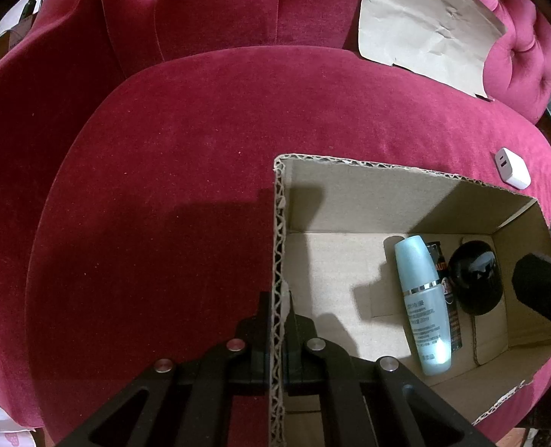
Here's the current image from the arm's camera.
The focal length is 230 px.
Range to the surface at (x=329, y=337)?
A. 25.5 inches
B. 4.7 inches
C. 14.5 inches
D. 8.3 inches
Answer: B.
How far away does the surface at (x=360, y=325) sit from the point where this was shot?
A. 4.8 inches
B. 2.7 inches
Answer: A.
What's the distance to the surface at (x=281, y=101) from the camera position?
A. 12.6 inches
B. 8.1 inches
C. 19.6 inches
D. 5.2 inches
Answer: B.
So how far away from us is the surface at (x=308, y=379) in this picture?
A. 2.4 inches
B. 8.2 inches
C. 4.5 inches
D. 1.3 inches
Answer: A.
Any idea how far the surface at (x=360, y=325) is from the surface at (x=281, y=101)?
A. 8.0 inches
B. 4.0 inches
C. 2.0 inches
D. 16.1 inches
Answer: A.
